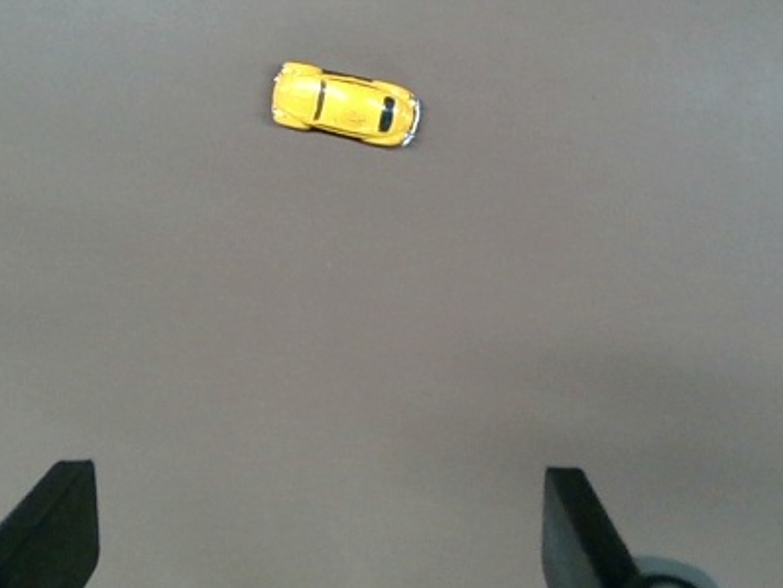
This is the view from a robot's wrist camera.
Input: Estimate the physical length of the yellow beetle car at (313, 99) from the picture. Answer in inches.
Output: 4.2 in.
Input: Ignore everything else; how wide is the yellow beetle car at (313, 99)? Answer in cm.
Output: 4.3 cm.
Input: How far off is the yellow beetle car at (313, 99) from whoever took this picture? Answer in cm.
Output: 55.2 cm.
